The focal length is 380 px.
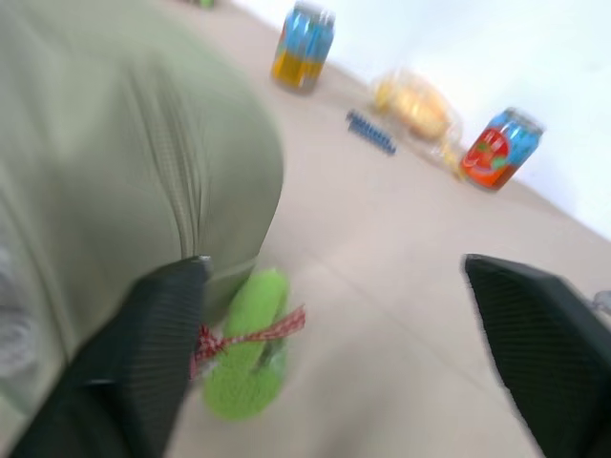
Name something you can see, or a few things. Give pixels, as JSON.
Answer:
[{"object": "green plush keychain", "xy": [242, 367]}]

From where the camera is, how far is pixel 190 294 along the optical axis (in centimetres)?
8.8

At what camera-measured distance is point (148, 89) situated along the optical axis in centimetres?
11.0

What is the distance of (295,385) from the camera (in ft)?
0.672

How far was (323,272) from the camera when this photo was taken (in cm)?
28.3

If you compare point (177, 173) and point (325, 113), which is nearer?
point (177, 173)

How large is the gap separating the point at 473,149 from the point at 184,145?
44.4cm

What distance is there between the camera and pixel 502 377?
0.084m

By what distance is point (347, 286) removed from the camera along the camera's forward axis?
11.01 inches

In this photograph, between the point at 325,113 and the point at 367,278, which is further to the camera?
the point at 325,113

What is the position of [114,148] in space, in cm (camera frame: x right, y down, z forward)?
(-5.4, -2.3, 10.6)

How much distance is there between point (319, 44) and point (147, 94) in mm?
417

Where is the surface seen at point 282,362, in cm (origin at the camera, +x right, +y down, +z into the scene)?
(-1.1, 7.4, 20.9)

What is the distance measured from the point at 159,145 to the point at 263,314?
0.119 meters

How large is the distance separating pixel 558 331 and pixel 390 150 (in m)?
0.424

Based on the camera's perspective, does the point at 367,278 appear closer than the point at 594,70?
Yes

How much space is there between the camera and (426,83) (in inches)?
21.22

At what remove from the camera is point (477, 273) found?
0.096 m
